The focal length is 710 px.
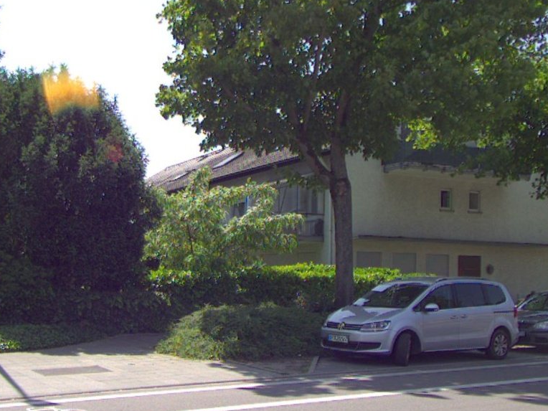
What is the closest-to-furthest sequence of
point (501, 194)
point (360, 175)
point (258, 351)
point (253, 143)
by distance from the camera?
point (258, 351) < point (253, 143) < point (360, 175) < point (501, 194)

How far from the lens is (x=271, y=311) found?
15898 millimetres

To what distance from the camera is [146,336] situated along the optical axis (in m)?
16.0

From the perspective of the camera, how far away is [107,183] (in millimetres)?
16684

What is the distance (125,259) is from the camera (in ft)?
57.7

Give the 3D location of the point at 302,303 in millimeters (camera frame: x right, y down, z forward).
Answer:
(667, 2346, 18069)

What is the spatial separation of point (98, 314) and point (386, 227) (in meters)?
16.3

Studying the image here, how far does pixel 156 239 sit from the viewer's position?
66.7ft

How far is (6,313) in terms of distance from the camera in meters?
15.4

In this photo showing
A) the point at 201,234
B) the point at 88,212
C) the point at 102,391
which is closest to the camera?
the point at 102,391

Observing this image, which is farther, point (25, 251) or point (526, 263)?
point (526, 263)

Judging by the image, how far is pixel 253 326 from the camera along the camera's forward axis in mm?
14791

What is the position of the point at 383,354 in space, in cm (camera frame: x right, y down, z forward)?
(220, 298, 1516)

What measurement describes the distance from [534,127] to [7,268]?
16.6m

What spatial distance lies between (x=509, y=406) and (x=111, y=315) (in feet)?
35.6

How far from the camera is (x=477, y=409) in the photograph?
28.0 ft

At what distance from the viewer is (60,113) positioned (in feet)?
53.9

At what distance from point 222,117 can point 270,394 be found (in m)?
9.85

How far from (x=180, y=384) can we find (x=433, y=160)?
24.0 metres

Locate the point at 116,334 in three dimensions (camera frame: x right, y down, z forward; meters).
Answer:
(-3.64, 2.86, 15.89)

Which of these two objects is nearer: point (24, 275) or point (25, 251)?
point (24, 275)

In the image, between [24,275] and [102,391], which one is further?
[24,275]

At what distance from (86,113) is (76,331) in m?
5.34
